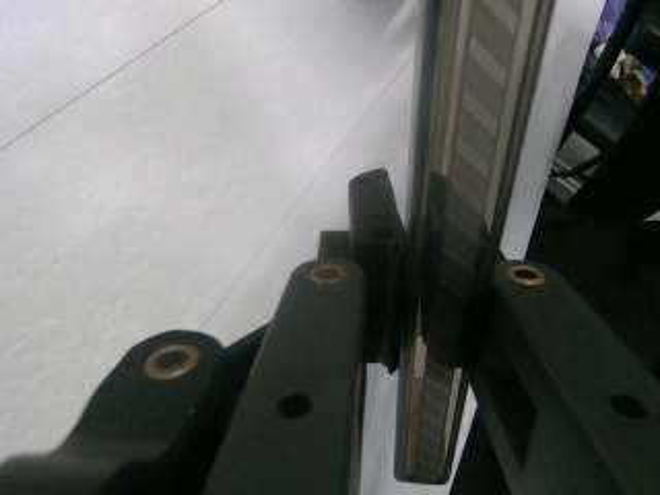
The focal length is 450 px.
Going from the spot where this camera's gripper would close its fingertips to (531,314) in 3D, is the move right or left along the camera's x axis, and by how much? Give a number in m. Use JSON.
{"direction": "right", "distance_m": 0.017}

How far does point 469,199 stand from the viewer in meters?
0.068

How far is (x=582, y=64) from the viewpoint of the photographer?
13.17 inches

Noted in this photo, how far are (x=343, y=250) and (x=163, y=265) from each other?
9.1 cm

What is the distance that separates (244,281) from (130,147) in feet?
0.227

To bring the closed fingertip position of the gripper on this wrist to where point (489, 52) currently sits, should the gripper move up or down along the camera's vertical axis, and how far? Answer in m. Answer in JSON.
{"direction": "up", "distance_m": 0.021}

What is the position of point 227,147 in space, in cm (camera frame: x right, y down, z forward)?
(-4.3, -4.3, 19.5)

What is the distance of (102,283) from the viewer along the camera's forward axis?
0.158 meters

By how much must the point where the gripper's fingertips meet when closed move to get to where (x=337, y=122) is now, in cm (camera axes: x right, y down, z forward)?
(-1.1, -5.7, 11.4)

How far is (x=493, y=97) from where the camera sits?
0.196 ft

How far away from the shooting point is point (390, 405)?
171 millimetres

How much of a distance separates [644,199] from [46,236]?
0.421 metres

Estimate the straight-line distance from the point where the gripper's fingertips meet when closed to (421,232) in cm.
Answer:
3.3

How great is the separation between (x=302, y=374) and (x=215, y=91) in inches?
6.94

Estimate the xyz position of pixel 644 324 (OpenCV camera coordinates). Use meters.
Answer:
(0.169, 0.042, 0.225)

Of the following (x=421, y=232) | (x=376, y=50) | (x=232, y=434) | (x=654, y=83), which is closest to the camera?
(x=232, y=434)

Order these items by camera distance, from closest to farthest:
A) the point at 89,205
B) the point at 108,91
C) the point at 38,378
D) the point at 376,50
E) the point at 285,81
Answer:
the point at 38,378 → the point at 89,205 → the point at 108,91 → the point at 285,81 → the point at 376,50

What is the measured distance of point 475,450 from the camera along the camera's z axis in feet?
0.564

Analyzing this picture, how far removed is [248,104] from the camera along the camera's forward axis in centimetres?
20.8

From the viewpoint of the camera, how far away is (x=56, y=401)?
14.0 centimetres

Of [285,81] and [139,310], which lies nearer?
[139,310]

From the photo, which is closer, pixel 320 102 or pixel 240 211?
pixel 240 211

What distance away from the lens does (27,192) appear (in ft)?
0.535

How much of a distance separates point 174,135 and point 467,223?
15.3 centimetres

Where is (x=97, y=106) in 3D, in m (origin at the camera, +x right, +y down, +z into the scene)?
(-0.091, -0.056, 0.185)

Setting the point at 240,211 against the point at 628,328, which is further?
the point at 628,328

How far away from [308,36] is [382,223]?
18.3cm
